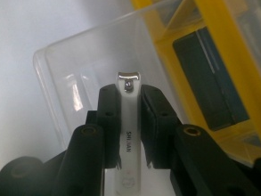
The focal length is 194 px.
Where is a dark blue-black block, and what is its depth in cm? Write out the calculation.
Location: (207, 78)
Endpoints: (188, 34), (230, 124)
Apparent span = sqrt((230 - 188)**2 + (124 - 34)**2) = 99 px
Real span ~ 9.8 cm
Distance = focal length * real span / apparent span = 194 * 9.8 / 99 = 19.2 cm
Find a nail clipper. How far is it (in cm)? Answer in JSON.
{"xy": [128, 116], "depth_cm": 8.7}
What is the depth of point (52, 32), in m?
0.230
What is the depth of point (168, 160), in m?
0.076
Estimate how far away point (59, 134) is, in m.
0.222
